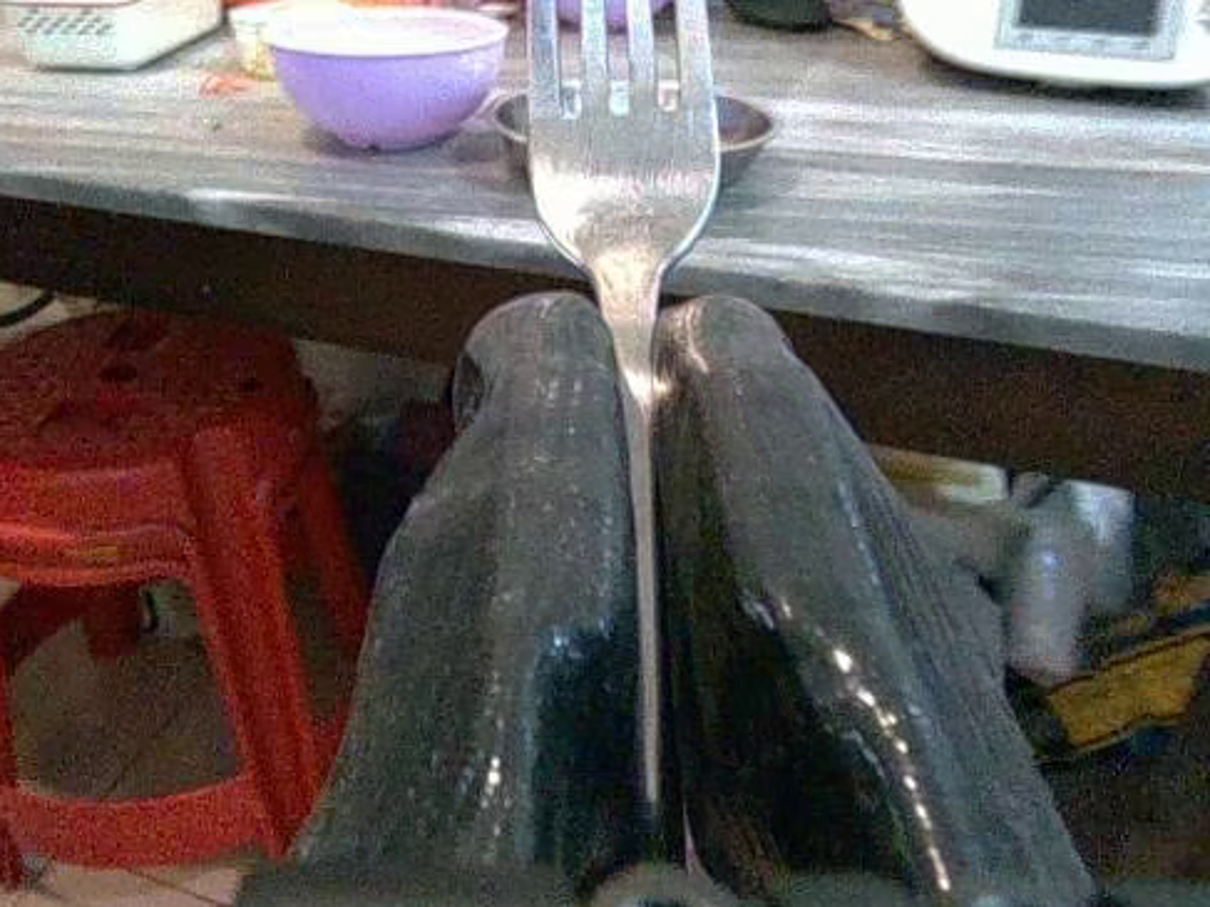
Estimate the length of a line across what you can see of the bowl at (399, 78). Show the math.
Physical span ≈ 12.1 cm
Endpoints: (279, 78), (495, 78)
Span in the image = 495 - 279 = 216 px
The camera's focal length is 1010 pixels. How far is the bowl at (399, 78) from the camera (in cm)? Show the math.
Depth = focal length * physical span / span in the image = 1010 * 12.1 / 216 = 56.6 cm
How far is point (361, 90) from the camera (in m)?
0.545
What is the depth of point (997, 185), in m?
0.530
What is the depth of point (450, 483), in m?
0.072
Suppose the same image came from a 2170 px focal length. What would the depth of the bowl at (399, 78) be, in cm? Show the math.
Depth = focal length * physical span / span in the image = 2170 * 12.1 / 216 = 121.6 cm
